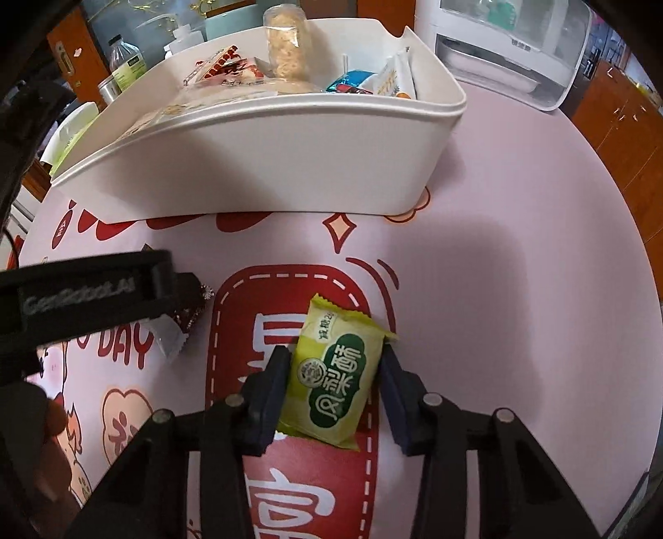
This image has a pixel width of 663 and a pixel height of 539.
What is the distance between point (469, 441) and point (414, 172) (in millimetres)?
119

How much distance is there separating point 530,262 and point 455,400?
113 millimetres

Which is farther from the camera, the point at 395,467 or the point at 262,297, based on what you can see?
the point at 262,297

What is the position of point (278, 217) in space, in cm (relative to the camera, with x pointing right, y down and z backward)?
(-3.6, -4.5, -16.3)

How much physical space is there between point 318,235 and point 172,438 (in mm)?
134

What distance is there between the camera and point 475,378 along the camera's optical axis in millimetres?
119

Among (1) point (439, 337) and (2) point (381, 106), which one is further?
(1) point (439, 337)

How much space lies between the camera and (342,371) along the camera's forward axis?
10.8cm

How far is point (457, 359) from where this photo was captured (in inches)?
4.89

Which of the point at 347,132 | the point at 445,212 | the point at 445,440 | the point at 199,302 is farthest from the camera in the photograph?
the point at 445,212

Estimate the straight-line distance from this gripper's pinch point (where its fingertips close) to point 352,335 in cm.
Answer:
2.3

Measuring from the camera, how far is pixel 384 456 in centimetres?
10.8

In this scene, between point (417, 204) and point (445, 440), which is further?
point (417, 204)

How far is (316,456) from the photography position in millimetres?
110

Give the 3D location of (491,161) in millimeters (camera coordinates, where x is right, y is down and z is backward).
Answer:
(146, -114, -179)

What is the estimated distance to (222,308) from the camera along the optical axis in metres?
0.142

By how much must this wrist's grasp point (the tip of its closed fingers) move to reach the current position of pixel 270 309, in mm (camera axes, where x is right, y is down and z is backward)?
(-36, -23, -11)

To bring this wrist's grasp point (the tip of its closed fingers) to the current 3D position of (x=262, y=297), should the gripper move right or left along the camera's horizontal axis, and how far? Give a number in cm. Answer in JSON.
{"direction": "left", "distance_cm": 4.2}

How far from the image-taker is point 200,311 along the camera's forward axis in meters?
0.140

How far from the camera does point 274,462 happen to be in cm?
10.9

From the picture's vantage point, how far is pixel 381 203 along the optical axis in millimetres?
143

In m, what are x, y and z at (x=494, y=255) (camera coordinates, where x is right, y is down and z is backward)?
(0.110, -0.020, -0.146)

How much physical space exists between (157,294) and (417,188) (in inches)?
5.24

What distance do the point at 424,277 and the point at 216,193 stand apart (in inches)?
5.44

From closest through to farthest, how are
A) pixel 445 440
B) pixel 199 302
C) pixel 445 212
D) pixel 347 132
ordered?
1. pixel 445 440
2. pixel 347 132
3. pixel 199 302
4. pixel 445 212

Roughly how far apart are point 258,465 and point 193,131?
173 millimetres

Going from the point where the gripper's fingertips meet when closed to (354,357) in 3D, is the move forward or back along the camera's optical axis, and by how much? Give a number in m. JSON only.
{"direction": "back", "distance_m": 0.019}
